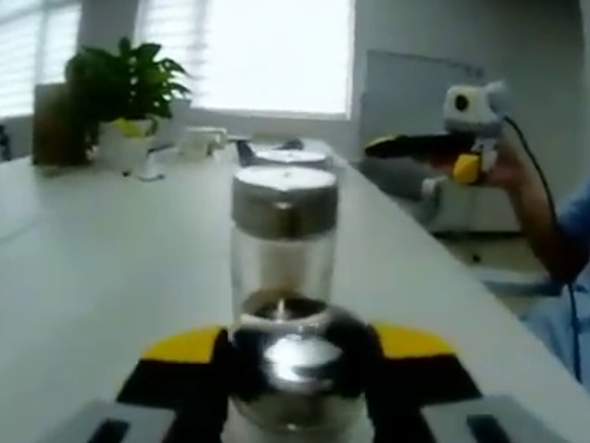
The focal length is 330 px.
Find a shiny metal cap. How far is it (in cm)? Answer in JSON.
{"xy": [280, 203], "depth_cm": 14.4}
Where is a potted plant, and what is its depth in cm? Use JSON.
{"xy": [122, 90], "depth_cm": 77.8}
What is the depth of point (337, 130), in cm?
240.8
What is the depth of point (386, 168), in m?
1.904
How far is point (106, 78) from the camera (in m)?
0.740
